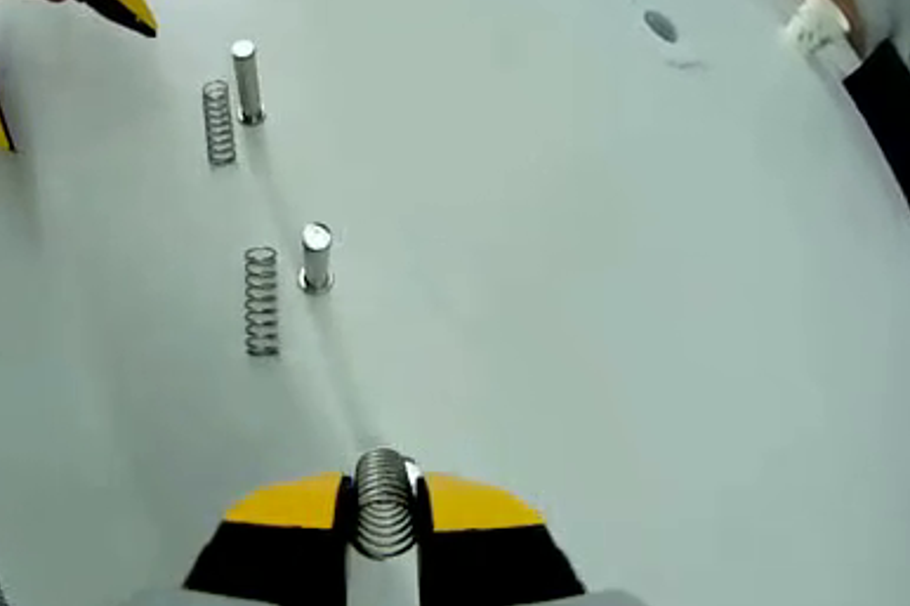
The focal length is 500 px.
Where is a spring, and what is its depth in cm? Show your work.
Position in the image: (260, 260)
Endpoints: (259, 248), (262, 354)
Span in the image = sqrt((262 - 259)^2 + (354 - 248)^2) = 106 px
Actual span ≈ 5.4 cm
Distance from the camera = focal length * actual span / span in the image = 500 * 5.4 / 106 = 25.5 cm
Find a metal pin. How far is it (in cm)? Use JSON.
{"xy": [248, 86], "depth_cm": 24.7}
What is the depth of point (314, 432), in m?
0.219
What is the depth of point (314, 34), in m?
0.309
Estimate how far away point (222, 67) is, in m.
0.290
